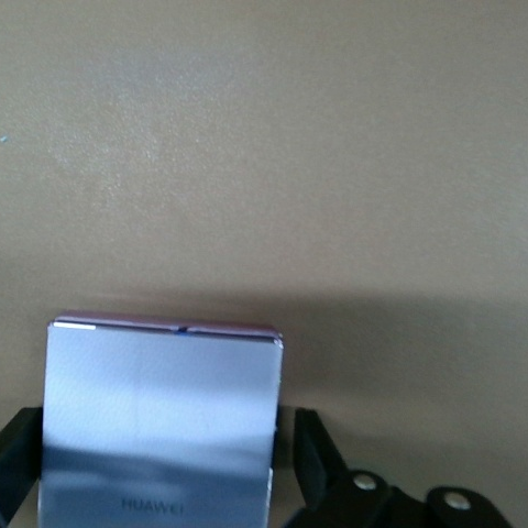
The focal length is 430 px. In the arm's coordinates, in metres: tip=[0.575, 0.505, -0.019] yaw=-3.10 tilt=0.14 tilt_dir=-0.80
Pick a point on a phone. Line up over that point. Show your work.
Phone: at (161, 419)
Spot straight below the gripper: (173, 420)
Gap right in the image: about 0.000 m
Gap up in the image: about 0.012 m
Image right, in the arm's axes = (cos(yaw), sin(yaw)) = (cos(-3.10), sin(-3.10)) = (-0.999, -0.042)
Image up, in the arm's axes = (-sin(yaw), cos(yaw)) = (0.042, -0.999)
Move = gap right * image right + gap up * image up = 0.000 * (-0.999, -0.042) + 0.012 * (0.042, -0.999) = (0.001, -0.012) m
Goal = tip + move = (0.575, 0.505) + (0.001, -0.012) = (0.576, 0.493) m
Distance to move = sqrt(0.001^2 + (-0.012)^2) = 0.012 m
Lined up before moving (within 0.02 m)? 0.012 < 0.02, so yes
